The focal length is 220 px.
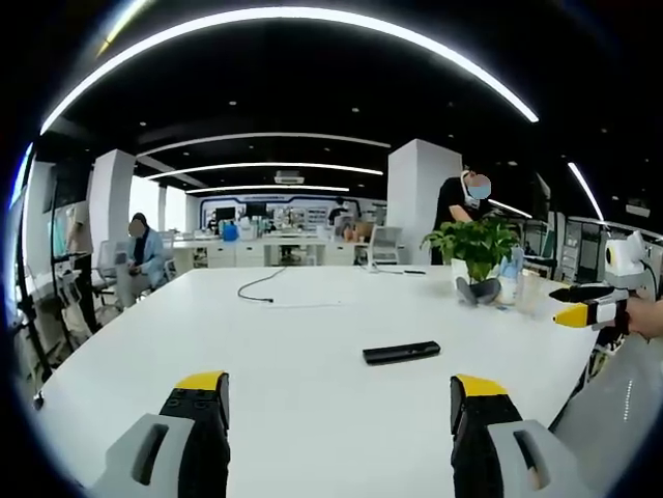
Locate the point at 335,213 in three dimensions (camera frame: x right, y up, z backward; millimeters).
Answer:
(-197, 1168, -4432)

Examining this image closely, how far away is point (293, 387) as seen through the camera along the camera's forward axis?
0.280m

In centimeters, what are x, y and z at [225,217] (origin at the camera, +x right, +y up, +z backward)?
(-310.5, 136.2, -498.3)

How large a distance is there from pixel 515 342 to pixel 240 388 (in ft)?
1.838

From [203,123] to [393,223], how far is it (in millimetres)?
3734

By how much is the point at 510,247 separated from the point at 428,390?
2.024 ft

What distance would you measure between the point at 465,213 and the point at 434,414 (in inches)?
61.85

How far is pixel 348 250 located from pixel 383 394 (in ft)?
8.789

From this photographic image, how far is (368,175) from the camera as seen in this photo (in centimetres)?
533.6

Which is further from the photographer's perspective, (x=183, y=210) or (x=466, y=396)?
(x=183, y=210)

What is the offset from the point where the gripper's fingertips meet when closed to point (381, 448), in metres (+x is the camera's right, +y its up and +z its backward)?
(0.043, -0.145, -0.054)

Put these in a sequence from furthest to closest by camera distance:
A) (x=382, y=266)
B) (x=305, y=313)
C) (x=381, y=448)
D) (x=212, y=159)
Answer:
(x=212, y=159)
(x=382, y=266)
(x=305, y=313)
(x=381, y=448)

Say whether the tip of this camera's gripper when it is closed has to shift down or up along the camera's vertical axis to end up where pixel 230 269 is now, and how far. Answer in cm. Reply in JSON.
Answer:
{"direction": "up", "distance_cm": 5.3}

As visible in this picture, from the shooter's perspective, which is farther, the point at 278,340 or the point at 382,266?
the point at 382,266

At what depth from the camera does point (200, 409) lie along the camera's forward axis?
2.51 inches

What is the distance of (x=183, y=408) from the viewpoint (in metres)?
0.060

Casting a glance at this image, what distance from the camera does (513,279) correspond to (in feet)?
1.974

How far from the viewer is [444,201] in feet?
5.034

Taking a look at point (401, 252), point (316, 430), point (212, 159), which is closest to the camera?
point (316, 430)

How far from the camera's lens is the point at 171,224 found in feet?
15.768

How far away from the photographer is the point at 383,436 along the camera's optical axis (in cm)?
19.8

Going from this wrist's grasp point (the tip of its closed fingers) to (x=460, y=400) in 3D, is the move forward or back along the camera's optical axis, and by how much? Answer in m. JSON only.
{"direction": "back", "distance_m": 0.051}

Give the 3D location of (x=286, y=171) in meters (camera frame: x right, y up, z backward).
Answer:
(-1.488, 2.501, -5.063)

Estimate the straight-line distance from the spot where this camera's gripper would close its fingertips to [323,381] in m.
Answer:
0.214

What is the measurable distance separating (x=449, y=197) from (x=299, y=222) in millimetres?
4521

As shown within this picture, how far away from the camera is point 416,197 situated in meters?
3.129

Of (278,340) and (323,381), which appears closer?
(323,381)
